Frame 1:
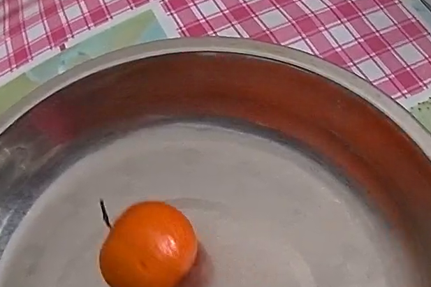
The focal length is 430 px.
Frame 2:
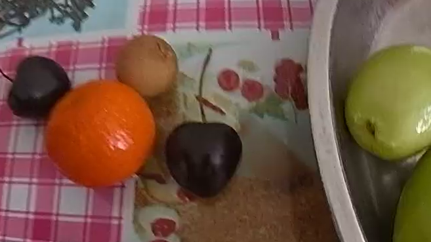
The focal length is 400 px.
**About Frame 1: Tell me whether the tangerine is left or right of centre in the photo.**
left

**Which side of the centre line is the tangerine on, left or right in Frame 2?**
left

